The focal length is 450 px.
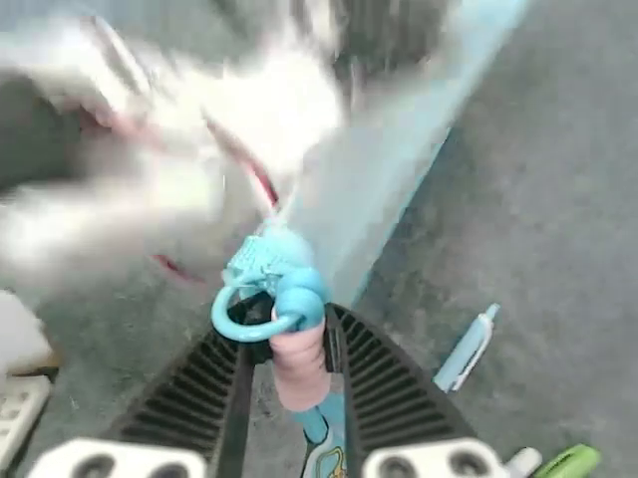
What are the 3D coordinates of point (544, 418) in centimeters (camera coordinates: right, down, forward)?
(13.5, 11.2, 28.2)

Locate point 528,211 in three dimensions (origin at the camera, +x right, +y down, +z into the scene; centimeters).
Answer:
(13.5, -1.9, 30.4)

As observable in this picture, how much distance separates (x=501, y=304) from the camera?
289 mm

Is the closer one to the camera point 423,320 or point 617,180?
point 423,320

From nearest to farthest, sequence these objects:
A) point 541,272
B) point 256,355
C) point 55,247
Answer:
point 256,355 → point 55,247 → point 541,272

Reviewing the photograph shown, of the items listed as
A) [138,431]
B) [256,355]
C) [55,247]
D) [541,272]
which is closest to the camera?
[138,431]

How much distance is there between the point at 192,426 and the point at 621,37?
395mm

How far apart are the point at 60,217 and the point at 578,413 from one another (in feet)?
1.111

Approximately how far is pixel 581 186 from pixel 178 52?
286 millimetres

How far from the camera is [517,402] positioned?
0.281 m

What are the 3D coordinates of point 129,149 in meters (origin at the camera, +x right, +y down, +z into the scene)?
(-0.121, -0.055, 0.275)

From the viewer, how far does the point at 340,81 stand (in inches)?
11.80

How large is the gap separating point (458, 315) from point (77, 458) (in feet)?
0.803

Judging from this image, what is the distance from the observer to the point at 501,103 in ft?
1.030

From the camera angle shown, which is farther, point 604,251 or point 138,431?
point 604,251

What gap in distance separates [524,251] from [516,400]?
95 mm

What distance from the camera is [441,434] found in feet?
0.274

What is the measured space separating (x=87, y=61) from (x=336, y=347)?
26.3 cm

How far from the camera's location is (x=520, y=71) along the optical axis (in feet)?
1.057

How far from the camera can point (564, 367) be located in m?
0.288

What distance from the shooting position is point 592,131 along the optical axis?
32.5cm

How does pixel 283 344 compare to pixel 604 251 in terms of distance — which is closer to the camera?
pixel 283 344

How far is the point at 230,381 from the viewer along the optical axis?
98 mm
